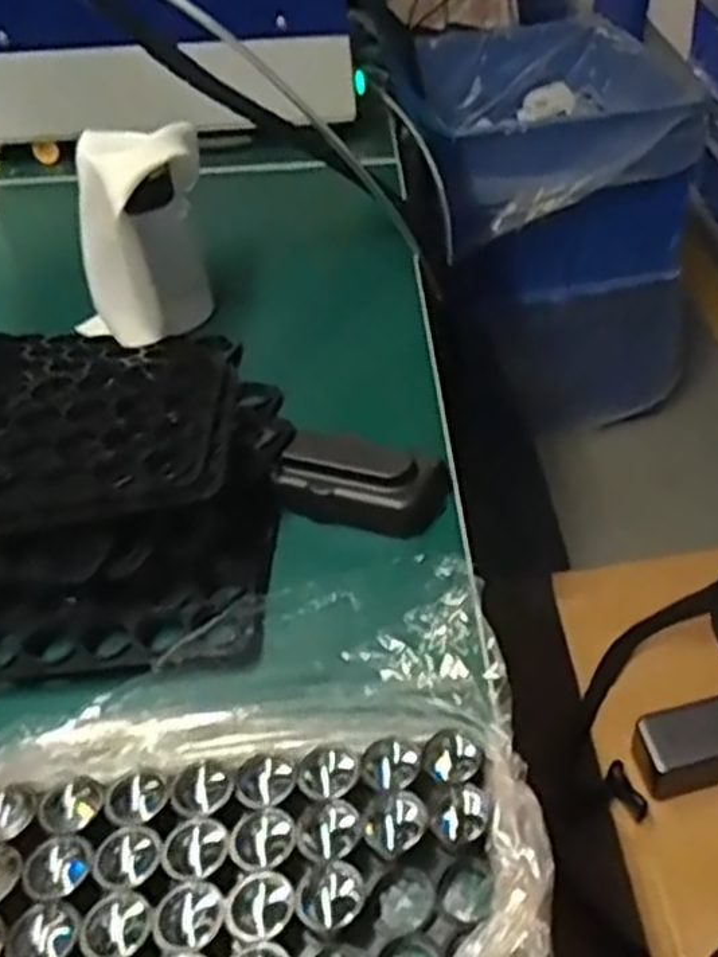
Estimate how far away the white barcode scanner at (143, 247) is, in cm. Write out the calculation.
Edges: (129, 131), (150, 344)
Actual size ≈ 13.4 cm
Size in pixels = √((150 - 129)² + (344 - 131)²) = 214 px
Focal length ≈ 910 px
Depth = focal length × actual size / size in pixels = 910 × 13.4 / 214 = 57.0 cm
